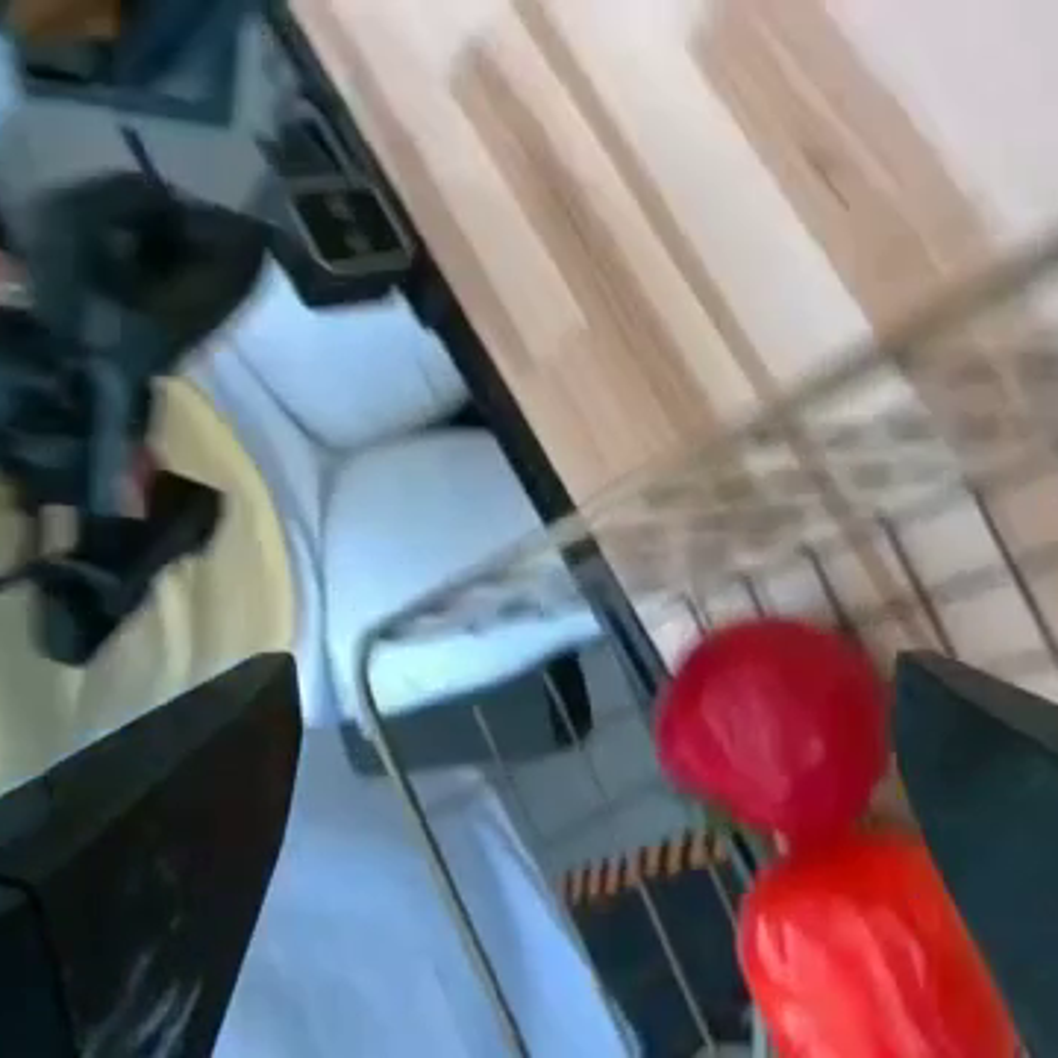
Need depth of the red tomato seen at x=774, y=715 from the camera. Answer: 26.1cm
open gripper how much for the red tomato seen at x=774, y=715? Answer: 6.2cm
